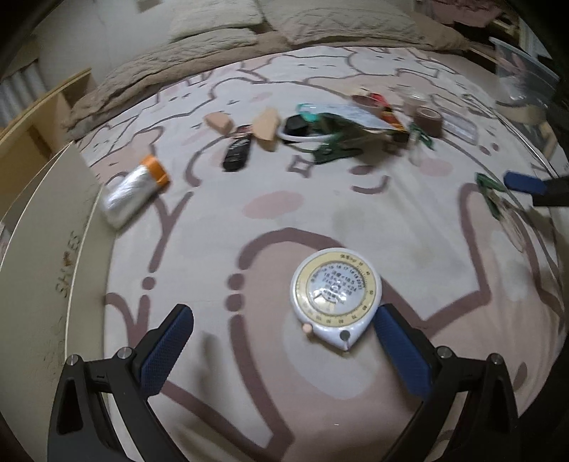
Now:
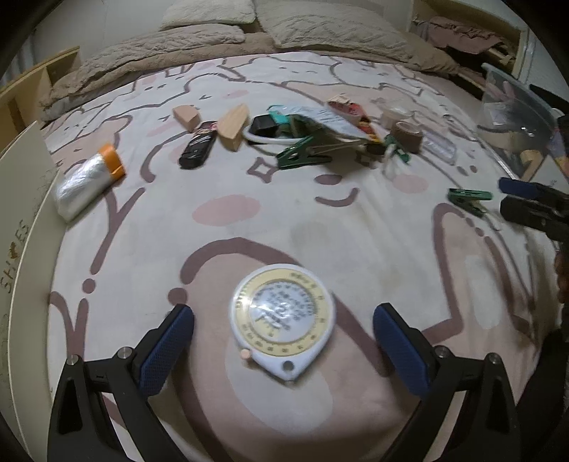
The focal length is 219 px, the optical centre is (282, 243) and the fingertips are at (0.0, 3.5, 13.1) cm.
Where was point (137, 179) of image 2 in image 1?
[183, 184]
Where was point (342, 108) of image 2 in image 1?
[365, 101]
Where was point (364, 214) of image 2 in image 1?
[396, 198]
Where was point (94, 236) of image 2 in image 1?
[148, 238]
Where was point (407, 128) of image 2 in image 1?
[427, 114]
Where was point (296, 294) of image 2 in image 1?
[347, 272]
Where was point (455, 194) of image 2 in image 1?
[477, 177]
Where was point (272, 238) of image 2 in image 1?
[317, 226]
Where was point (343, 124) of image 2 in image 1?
[368, 118]
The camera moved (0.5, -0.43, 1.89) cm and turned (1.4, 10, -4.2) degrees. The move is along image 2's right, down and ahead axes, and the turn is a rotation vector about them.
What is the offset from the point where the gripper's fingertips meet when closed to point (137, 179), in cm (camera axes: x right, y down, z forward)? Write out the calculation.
Same point in image 1: (183, 184)
Lens distortion: too large to triangulate
Depth by eye ≈ 17.6 cm
Right of the camera ≈ -14.4 cm
Down from the camera ≈ -6.4 cm
From the fingertips = (right, down, depth) − fingertips = (-14.4, -6.4, 17.6) − (0.0, 3.5, 13.1) = (-14.4, -9.9, 4.5) cm
Between the fingers? no
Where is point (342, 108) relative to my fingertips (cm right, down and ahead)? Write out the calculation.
Same point in image 1: (365, 101)
Lens distortion: too large to triangulate
Depth by eye ≈ 20.5 cm
Right of the camera ≈ 6.8 cm
Down from the camera ≈ -15.2 cm
From the fingertips = (right, down, depth) − fingertips = (6.8, -15.2, 20.5) − (0.0, 3.5, 13.1) = (6.8, -18.7, 7.4) cm
Between the fingers? no
